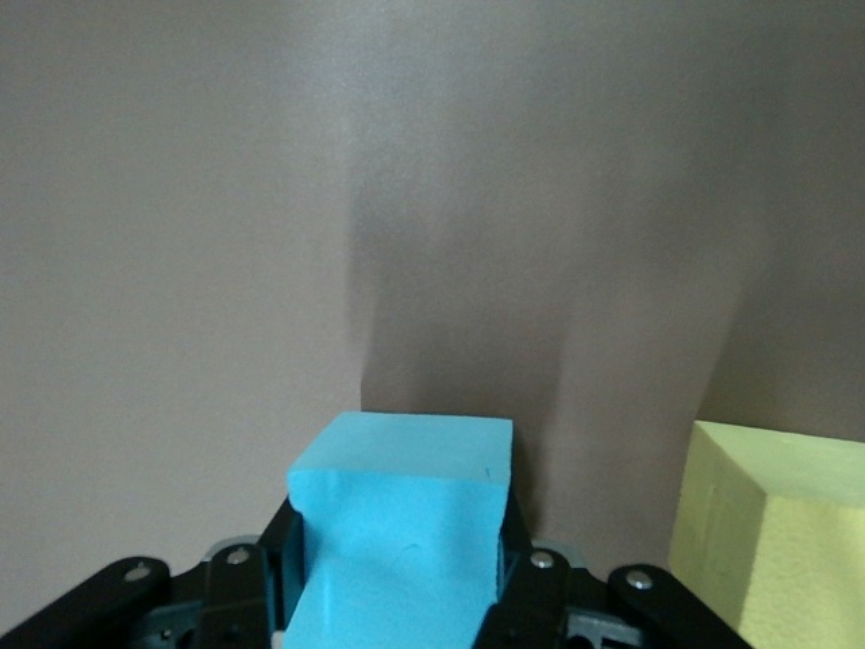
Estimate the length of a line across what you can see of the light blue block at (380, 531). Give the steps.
Real span ≈ 5.0 cm
Endpoints: (304, 530), (497, 534)
Span in the image = sqrt((497 - 304)^2 + (534 - 530)^2) = 193 px
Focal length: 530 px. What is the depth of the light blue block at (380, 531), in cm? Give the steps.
Distance from the camera = focal length * real span / span in the image = 530 * 5.0 / 193 = 13.7 cm
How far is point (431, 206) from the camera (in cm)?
18.9
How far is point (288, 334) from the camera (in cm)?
20.0
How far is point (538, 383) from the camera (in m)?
0.195
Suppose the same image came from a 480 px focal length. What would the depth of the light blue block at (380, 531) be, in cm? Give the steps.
Distance from the camera = focal length * real span / span in the image = 480 * 5.0 / 193 = 12.4 cm
